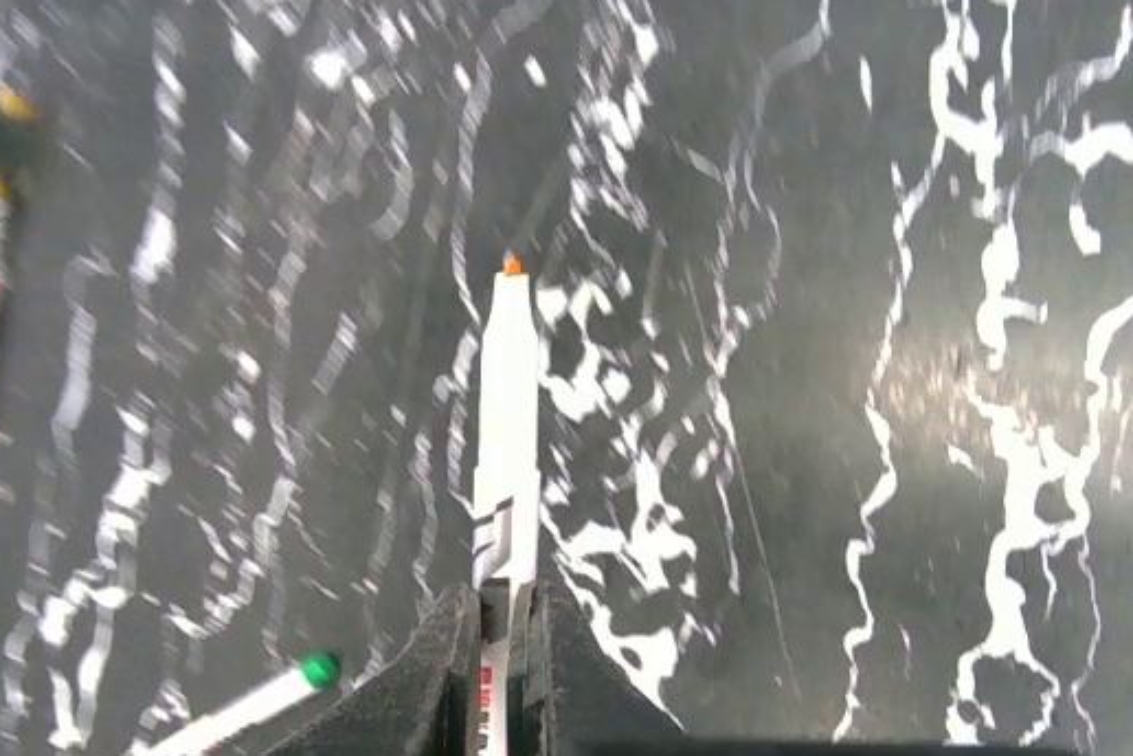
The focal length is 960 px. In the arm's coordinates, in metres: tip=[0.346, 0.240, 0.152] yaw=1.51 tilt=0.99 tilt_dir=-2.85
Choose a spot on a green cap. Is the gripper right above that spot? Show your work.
Green cap: at (319, 664)
Going straight down, the gripper lands at: (739, 562)
Gap right in the picture: about -0.145 m
Gap up in the picture: about -0.039 m
Picture right, in the arm's axes = (cos(yaw), sin(yaw)) = (cos(1.51), sin(1.51)) = (0.061, 0.998)
Picture up, in the arm's axes = (-sin(yaw), cos(yaw)) = (-0.998, 0.061)
Move = gap right * picture right + gap up * picture up = -0.145 * (0.061, 0.998) + (-0.039) * (-0.998, 0.061) = (0.030, -0.147) m
New position = tip + move = (0.346, 0.240) + (0.030, -0.147) = (0.376, 0.093) m
Length of the move = sqrt(0.030^2 + (-0.147)^2) = 0.150 m
Lined up (within 0.02 m)? 0.150 >= 0.02, so no
